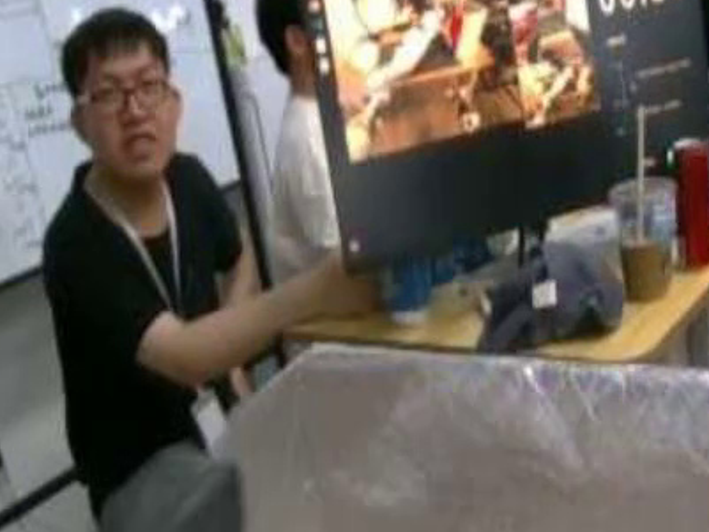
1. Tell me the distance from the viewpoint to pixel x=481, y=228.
~1.37 metres
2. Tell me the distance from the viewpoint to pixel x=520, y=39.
~1.36 metres
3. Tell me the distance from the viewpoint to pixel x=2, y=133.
~2.50 metres
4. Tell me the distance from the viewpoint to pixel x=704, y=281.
~1.33 metres
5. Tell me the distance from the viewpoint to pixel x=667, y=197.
~1.37 metres
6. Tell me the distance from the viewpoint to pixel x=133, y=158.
~1.72 metres
